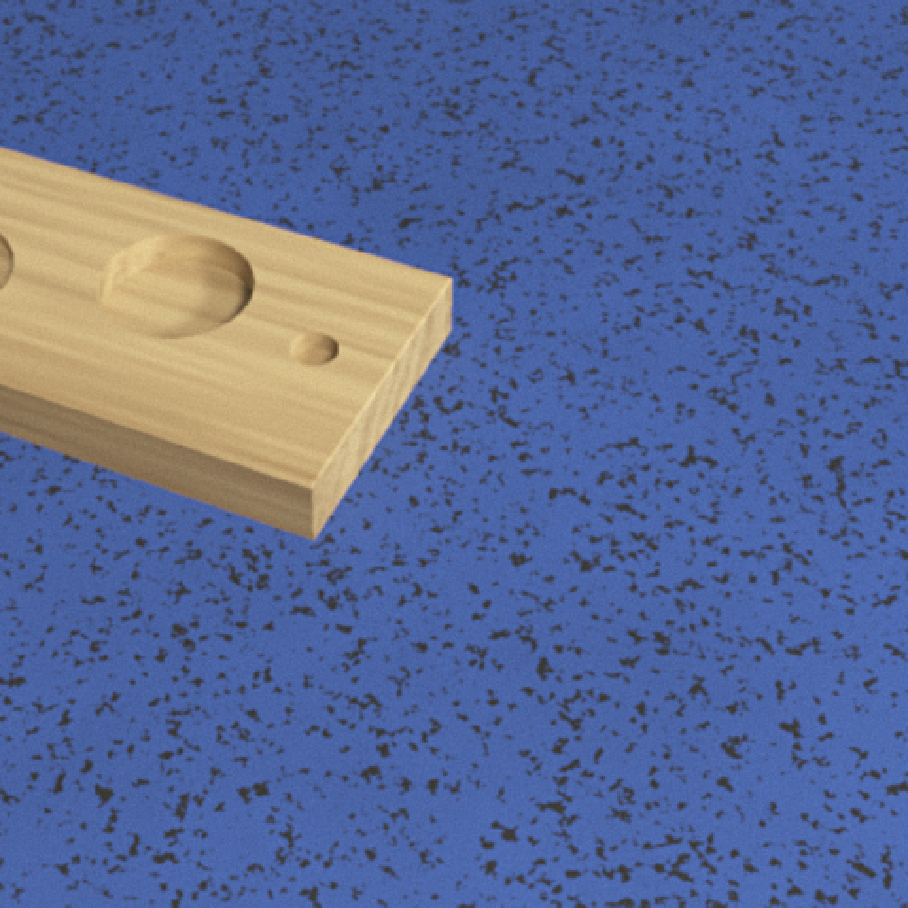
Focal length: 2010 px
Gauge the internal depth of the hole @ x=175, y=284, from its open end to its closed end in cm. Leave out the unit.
0.8

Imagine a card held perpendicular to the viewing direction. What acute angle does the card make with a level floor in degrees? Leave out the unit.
45

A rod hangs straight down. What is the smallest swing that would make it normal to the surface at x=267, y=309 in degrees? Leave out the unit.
0

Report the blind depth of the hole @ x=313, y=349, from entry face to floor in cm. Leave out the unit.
0.5

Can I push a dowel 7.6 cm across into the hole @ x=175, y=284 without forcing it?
No

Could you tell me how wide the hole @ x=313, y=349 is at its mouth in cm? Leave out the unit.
1.1

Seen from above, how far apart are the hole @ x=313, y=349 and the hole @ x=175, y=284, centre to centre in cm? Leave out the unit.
3.7

